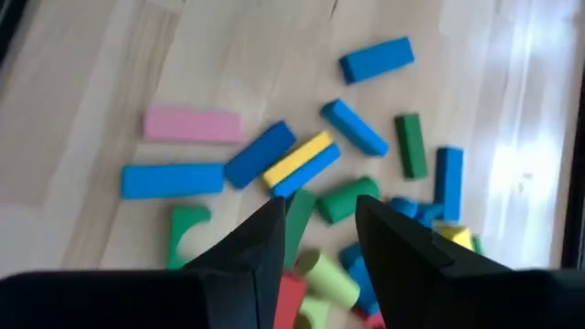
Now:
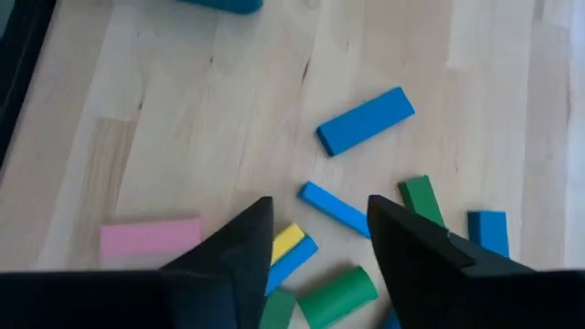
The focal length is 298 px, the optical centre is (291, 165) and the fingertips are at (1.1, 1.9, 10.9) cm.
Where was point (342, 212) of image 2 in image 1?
[360, 129]
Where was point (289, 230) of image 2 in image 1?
[320, 137]
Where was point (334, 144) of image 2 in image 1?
[356, 72]
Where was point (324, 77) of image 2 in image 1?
[349, 14]
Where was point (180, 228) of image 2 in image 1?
[223, 122]
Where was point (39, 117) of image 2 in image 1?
out of view
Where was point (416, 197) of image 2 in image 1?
[411, 128]
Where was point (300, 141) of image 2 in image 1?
[326, 65]
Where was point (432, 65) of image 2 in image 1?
[429, 25]
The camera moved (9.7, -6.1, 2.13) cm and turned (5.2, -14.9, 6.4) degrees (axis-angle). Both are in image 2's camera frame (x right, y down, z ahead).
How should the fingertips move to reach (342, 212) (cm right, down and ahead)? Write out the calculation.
Same point in image 1: (360, 129)
Lens distortion: small
Corrected for the turn = (360, 129) rotated by (-5.2, 14.9, -6.4) degrees = (444, 141)
Disparity in x = 444 - 342 = 102 px
Pixels from centre = 444 - 291 = 153 px
Depth = (focal length × move right - pixels from centre × move ahead) / disparity = (298 × 9.7 - 153 × 2.13) / 102 = (2890.6 - 325.89) / 102 = 2564.71 / 102 = 25.1 cm
Right of the camera = (x - centre x) × depth / focal length = (342 - 291) × 25.1 / 298 = 4.3 cm
Down from the camera = (y - centre y) × depth / focal length = (212 - 165) × 25.1 / 298 = 4.0 cm
Offset = (right, down, depth) - fingertips = (4.3, 4.0, 25.1) - (1.1, 1.9, 10.9) = (3.2, 2.1, 14.2) cm
Between the fingers? no
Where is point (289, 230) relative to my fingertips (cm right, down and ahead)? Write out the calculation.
Same point in image 1: (320, 137)
Lens distortion: small
Corrected for the turn = (320, 137) rotated by (-5.2, 14.9, -6.4) degrees = (400, 156)
Disparity in x = 400 - 289 = 111 px
Pixels from centre = 400 - 291 = 109 px
Depth = (focal length × move right - pixels from centre × move ahead) / disparity = (298 × 9.7 - 109 × 2.13) / 111 = (2890.6 - 232.17) / 111 = 2658.43 / 111 = 23.9 cm
Right of the camera = (x - centre x) × depth / focal length = (289 - 291) × 23.9 / 298 = -0.2 cm
Down from the camera = (y - centre y) × depth / focal length = (230 - 165) × 23.9 / 298 = 5.2 cm
Offset = (right, down, depth) - fingertips = (-0.2, 5.2, 23.9) - (1.1, 1.9, 10.9) = (-1.3, 3.3, 13.0) cm
Between the fingers? no
